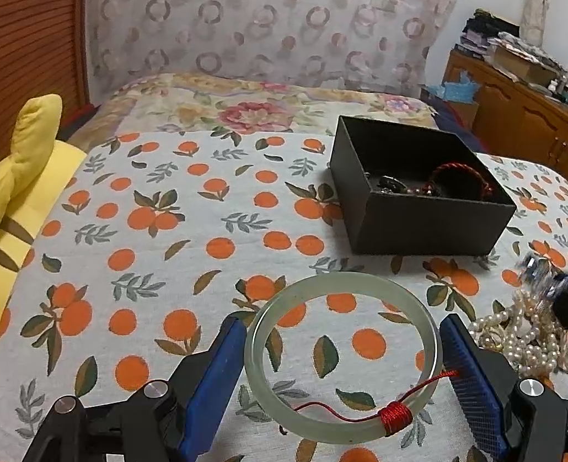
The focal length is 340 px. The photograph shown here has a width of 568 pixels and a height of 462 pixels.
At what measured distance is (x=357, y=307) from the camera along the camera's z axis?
212 mm

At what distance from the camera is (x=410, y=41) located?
1.857 m

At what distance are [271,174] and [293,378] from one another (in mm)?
200

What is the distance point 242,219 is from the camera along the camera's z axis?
0.879 ft

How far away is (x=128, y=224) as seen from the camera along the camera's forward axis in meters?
0.252

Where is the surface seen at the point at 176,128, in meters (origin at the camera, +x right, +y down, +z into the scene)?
(-0.339, -0.308, 0.976)

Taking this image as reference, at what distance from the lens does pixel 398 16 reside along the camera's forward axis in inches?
68.93

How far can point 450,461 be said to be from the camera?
133 millimetres

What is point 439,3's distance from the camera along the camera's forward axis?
166.5 cm

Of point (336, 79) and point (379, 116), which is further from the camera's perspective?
point (336, 79)

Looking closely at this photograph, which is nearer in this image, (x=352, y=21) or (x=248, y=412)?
(x=248, y=412)

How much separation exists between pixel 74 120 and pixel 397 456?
1213mm

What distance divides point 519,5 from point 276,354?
2722 mm

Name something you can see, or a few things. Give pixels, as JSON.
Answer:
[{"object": "black box", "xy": [422, 190]}, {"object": "pale green bangle", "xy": [342, 358]}]

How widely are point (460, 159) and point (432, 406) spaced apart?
0.242 m

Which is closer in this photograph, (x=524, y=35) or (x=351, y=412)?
(x=351, y=412)

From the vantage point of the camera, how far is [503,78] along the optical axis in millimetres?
1482

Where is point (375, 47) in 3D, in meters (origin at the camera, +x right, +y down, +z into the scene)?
(0.542, -1.188, 1.897)
